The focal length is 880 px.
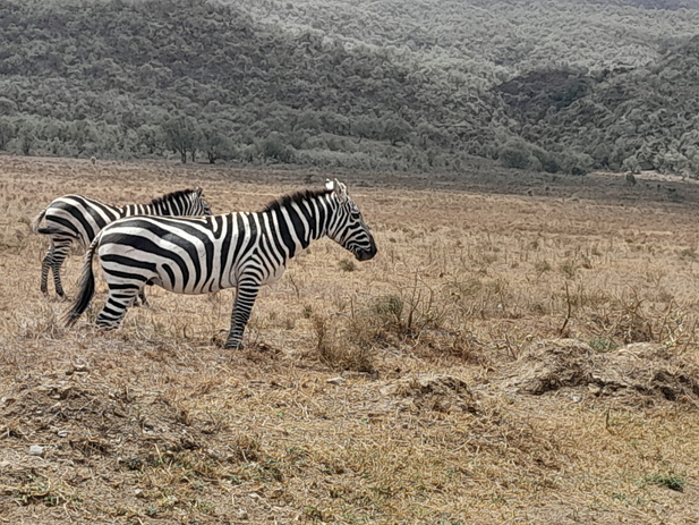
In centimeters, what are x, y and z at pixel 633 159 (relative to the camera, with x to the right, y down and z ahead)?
(2402, -871, 7338)

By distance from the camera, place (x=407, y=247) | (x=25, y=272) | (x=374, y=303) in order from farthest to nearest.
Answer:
(x=407, y=247)
(x=25, y=272)
(x=374, y=303)

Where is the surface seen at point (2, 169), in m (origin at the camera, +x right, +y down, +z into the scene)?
(-16.16, -4.34, 41.42)

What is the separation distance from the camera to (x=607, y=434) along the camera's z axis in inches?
292

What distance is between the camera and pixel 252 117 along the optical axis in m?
79.3

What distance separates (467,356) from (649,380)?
2.15m

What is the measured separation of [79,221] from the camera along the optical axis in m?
12.6

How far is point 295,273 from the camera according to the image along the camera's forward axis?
16681 millimetres

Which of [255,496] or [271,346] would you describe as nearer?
[255,496]

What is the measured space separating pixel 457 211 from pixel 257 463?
96.5 feet

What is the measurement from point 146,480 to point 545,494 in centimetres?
270

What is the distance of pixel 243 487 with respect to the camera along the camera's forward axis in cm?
566

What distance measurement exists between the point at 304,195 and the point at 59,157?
48797 millimetres

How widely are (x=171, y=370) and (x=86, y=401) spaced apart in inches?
81.3

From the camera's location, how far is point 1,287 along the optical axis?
13094 mm

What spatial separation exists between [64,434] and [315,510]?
170 centimetres

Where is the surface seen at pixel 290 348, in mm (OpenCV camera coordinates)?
(-646, 945, 9663)

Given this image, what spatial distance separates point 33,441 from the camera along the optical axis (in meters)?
5.64

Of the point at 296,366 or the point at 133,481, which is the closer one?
the point at 133,481

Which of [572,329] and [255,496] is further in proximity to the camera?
[572,329]

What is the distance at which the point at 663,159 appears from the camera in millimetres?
71511

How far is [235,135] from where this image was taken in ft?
230

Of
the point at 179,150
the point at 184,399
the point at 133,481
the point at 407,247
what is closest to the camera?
the point at 133,481
